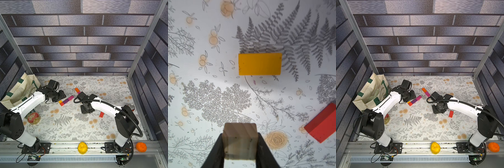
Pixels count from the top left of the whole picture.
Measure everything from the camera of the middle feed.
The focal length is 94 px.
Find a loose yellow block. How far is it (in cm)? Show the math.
Pixel: (259, 63)
Edges: (238, 64), (281, 63)
Apparent size = √((281 − 238)² + (64 − 63)²) = 43 px
Physical size ≈ 6.0 cm
Depth = focal length × physical size ÷ apparent size = 94 × 6.0 ÷ 43 = 13.1 cm
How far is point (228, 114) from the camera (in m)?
0.17
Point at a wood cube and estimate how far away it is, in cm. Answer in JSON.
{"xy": [240, 143], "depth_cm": 7.8}
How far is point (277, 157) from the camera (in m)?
0.19
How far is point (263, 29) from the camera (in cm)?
13.6
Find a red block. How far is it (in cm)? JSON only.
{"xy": [327, 122], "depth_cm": 14.9}
